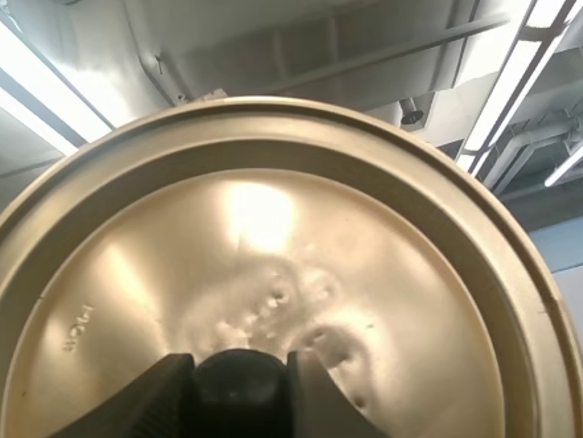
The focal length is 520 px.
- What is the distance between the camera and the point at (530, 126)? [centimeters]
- ~495.9 centimeters
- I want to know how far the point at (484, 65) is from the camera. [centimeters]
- ~268.0 centimeters
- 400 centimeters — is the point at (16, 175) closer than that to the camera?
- yes
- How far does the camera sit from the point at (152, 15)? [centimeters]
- ~208.5 centimeters
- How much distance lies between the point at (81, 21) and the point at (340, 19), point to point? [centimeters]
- ~106.3 centimeters
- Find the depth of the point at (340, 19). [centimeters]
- ~208.4 centimeters
